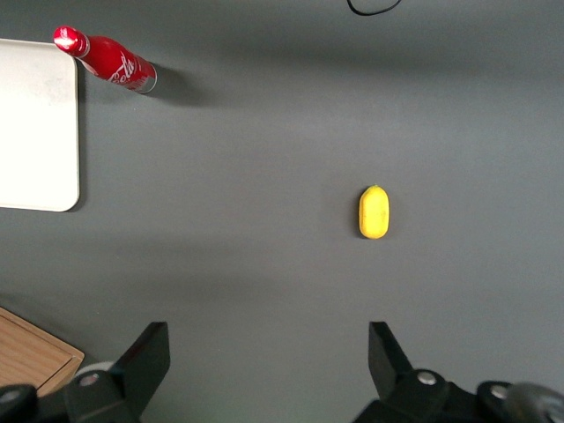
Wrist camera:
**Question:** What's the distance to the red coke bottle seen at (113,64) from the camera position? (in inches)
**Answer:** approximately 16.8 in

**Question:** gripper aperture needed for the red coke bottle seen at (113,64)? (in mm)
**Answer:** approximately 52 mm

